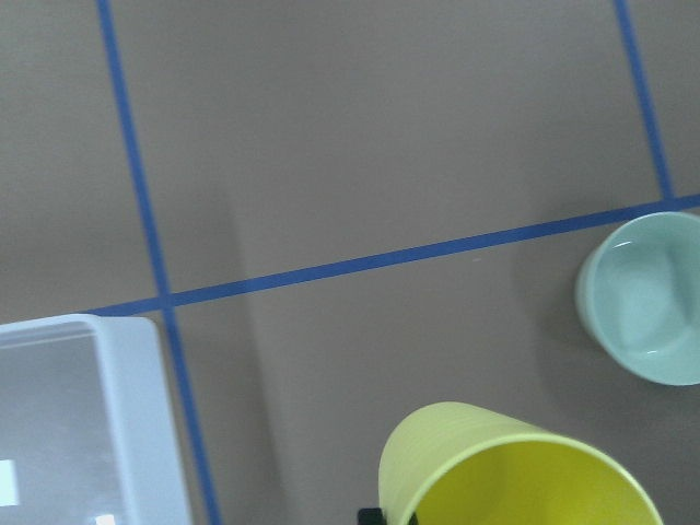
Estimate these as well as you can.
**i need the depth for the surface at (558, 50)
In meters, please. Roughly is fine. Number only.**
0.38

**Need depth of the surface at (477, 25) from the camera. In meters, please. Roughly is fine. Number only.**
0.38

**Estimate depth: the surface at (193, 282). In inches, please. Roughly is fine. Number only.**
15

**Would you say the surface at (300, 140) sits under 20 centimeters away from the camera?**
No

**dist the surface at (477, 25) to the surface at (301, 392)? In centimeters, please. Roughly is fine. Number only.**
31

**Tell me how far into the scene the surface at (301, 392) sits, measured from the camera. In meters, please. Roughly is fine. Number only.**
0.38

